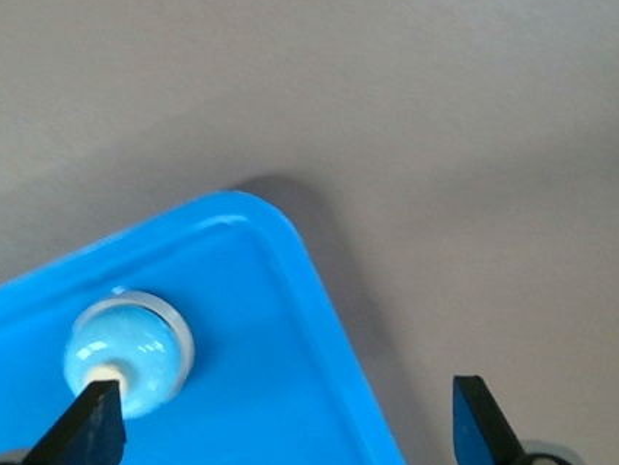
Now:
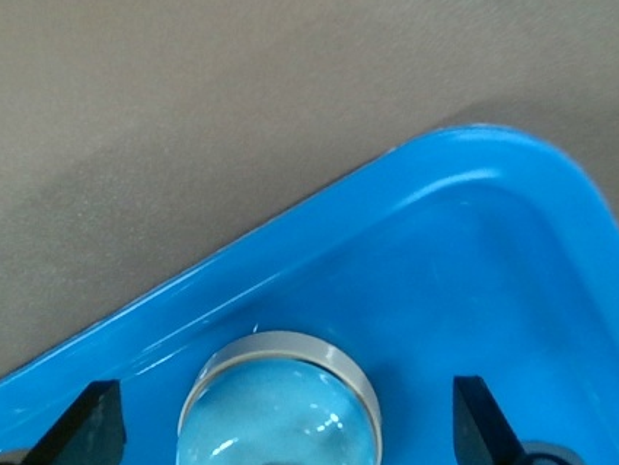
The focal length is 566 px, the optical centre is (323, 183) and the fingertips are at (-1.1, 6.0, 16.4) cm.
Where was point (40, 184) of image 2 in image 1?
[6, 189]
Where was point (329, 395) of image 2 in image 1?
[157, 329]
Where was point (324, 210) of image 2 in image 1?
[157, 225]
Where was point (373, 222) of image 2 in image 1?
[183, 235]
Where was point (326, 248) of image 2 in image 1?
[158, 245]
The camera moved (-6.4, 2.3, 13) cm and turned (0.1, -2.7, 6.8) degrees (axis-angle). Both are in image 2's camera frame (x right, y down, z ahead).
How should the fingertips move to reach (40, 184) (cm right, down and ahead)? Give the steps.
Match in image 1: (6, 189)
Lens distortion: small
With the camera's turn undone = (6, 189) rotated by (-0.1, 2.7, -6.8) degrees = (43, 225)
Disparity in y = 225 - 184 = 41 px
Pixels from centre = 225 - 183 = 42 px
Depth = (focal length * move down - pixels from centre * move ahead) / disparity = (566 * 2.3 - 42 * 13) / 41 = (1301.8 - 546) / 41 = 755.8 / 41 = 18.4 cm
Right of the camera = (x - centre x) * depth / focal length = (40 - 323) * 18.4 / 566 = -9.2 cm
Down from the camera = (y - centre y) * depth / focal length = (184 - 183) * 18.4 / 566 = 0.0 cm
From the fingertips = (right, down, depth) - fingertips = (-9.2, 0.0, 18.4) - (-1.1, 6.0, 16.4) = (-8.1, -6.0, 2.0) cm
Between the fingers? no
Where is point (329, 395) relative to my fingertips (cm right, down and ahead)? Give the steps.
Match in image 1: (157, 329)
Lens distortion: small
With the camera's turn undone = (157, 329) rotated by (-0.1, 2.7, -6.8) degrees = (204, 345)
Disparity in x = 204 - 329 = -125 px
Pixels from centre = 204 - 323 = -119 px
Depth = (focal length * move right - pixels from centre * move ahead) / disparity = (566 * (-6.4) - (-119) * 13) / (-125) = (-3622.4 - (-1547)) / (-125) = -2075.4 / (-125) = 16.6 cm
Right of the camera = (x - centre x) * depth / focal length = (329 - 323) * 16.6 / 566 = 0.2 cm
Down from the camera = (y - centre y) * depth / focal length = (395 - 183) * 16.6 / 566 = 6.2 cm
From the fingertips = (right, down, depth) - fingertips = (0.2, 6.2, 16.6) - (-1.1, 6.0, 16.4) = (1.3, 0.2, 0.2) cm
Between the fingers? yes
